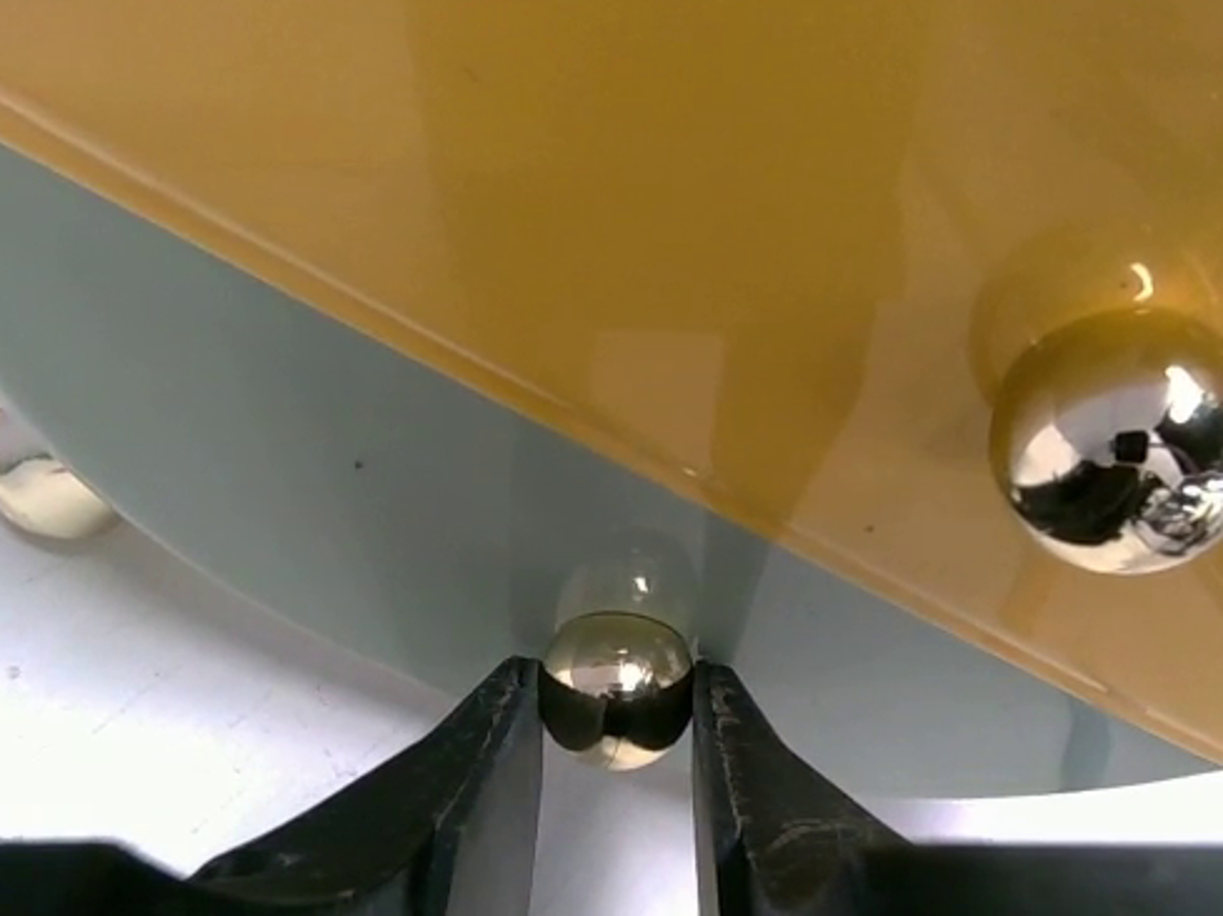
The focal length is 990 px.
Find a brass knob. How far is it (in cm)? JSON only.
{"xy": [1126, 426], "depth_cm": 7.9}
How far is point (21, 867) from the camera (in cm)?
3.4
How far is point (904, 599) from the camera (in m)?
0.123
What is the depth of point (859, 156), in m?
0.076
